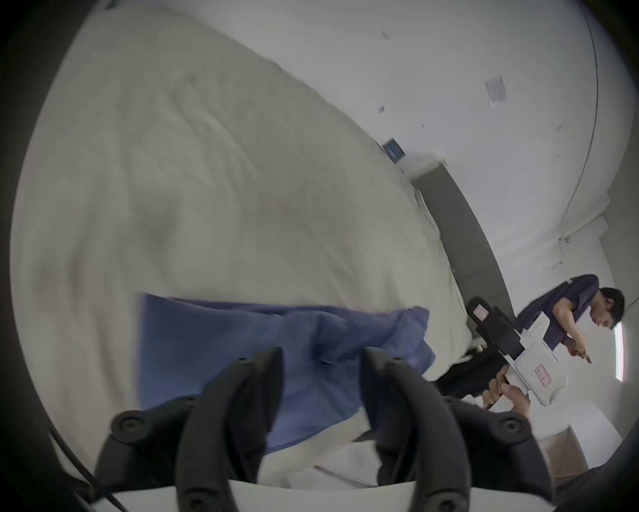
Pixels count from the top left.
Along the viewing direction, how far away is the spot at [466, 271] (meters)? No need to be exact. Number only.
0.94

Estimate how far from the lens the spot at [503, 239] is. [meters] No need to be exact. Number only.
2.46

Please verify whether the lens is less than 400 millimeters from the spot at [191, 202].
yes

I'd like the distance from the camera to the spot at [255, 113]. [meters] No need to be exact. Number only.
0.31

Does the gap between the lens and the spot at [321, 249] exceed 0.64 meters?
no

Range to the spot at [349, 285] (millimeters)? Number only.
309

